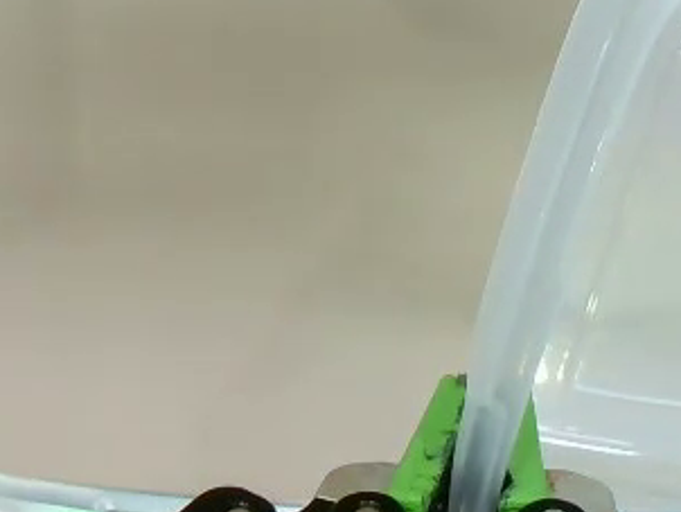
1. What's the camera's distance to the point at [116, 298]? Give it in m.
0.363 m
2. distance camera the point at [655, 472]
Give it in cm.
23.4 cm
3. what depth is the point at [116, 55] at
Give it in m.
0.307 m
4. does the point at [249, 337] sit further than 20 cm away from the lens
yep
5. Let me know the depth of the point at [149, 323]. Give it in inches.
14.5 in
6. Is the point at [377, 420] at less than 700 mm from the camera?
yep
